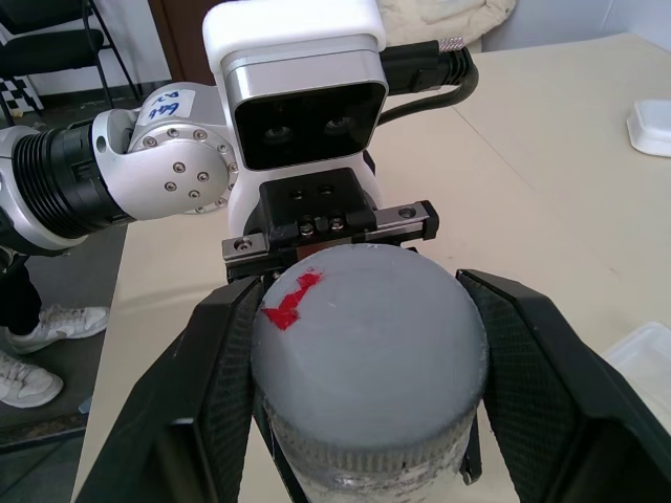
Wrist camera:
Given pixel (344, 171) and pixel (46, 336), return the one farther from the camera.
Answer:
Pixel (46, 336) is more distant.
